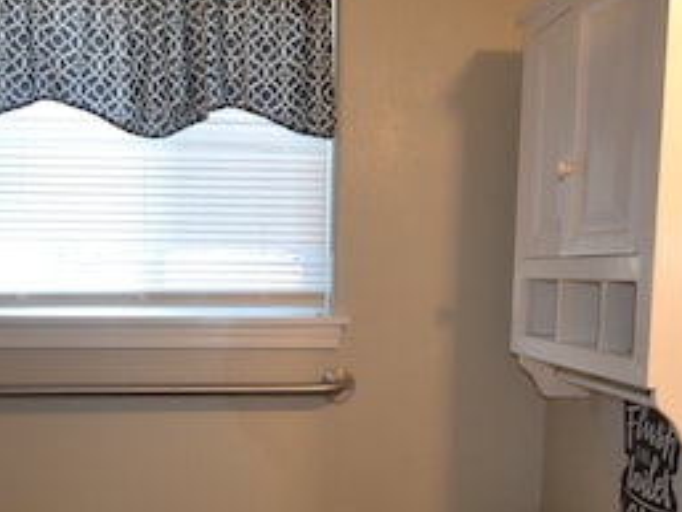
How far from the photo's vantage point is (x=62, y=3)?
5.71ft

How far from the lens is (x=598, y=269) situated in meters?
1.27

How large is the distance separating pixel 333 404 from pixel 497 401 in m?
0.42

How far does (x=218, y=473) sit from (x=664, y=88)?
1.25 m

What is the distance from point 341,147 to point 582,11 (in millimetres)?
641

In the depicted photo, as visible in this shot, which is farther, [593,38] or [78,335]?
[78,335]

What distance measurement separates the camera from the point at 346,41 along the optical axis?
72.4 inches

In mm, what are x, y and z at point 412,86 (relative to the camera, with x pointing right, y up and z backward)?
(163, 393, -1868)

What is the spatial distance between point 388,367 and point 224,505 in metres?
0.53

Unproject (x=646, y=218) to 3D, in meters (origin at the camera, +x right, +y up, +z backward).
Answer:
(0.44, 0.05, -1.15)

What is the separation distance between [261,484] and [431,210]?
785mm

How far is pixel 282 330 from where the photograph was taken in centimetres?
179

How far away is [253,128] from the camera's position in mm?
1848

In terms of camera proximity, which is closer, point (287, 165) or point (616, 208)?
point (616, 208)

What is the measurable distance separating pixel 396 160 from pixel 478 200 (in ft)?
0.74

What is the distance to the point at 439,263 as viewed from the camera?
188 centimetres

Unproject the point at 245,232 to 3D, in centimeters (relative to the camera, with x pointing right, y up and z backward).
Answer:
(-24, 5, -184)

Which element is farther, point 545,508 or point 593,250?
point 545,508

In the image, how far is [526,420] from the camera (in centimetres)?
191

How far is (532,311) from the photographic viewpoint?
1550mm

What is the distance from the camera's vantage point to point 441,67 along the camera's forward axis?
1879mm
